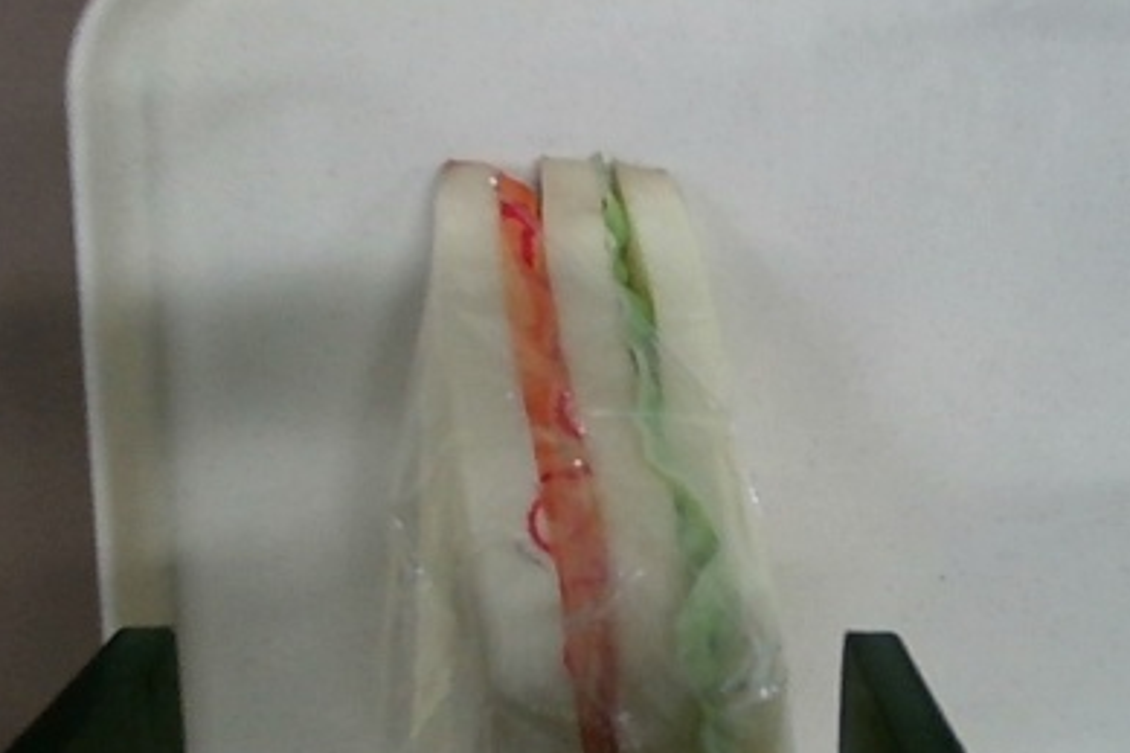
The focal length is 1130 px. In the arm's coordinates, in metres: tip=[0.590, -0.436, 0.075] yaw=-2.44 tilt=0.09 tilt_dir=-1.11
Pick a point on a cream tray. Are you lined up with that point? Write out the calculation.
Cream tray: at (1119, 303)
Where the gripper would land: (519, 649)
Offset right in the picture ≈ 0.123 m
Offset up in the picture ≈ 0.042 m
Picture right, in the arm's axes = (cos(yaw), sin(yaw)) = (cos(-2.44), sin(-2.44)) = (-0.764, -0.645)
Picture up, in the arm's axes = (-sin(yaw), cos(yaw)) = (0.645, -0.764)
Move = offset right · picture right + offset up · picture up = 0.123 · (-0.764, -0.645) + 0.042 · (0.645, -0.764) = (-0.067, -0.111) m
Goal = tip + move = (0.590, -0.436) + (-0.067, -0.111) = (0.523, -0.547) m
Distance to move = √((-0.067)² + (-0.111)²) = 0.130 m
Lined up (within 0.02 m)? 0.130 ≥ 0.02, so no
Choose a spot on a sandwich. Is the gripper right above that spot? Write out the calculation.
Sandwich: at (594, 597)
Where the gripper would land: (519, 649)
Offset right in the picture ≈ 0.011 m
Offset up in the picture ≈ 0.007 m
Picture right, in the arm's axes = (cos(yaw), sin(yaw)) = (cos(-2.44), sin(-2.44)) = (-0.764, -0.645)
Picture up, in the arm's axes = (-sin(yaw), cos(yaw)) = (0.645, -0.764)
Move = offset right · picture right + offset up · picture up = 0.011 · (-0.764, -0.645) + 0.007 · (0.645, -0.764) = (-0.004, -0.012) m
Goal = tip + move = (0.590, -0.436) + (-0.004, -0.012) = (0.586, -0.448) m
Distance to move = √((-0.004)² + (-0.012)²) = 0.013 m
Lined up (within 0.02 m)? 0.013 < 0.02, so yes
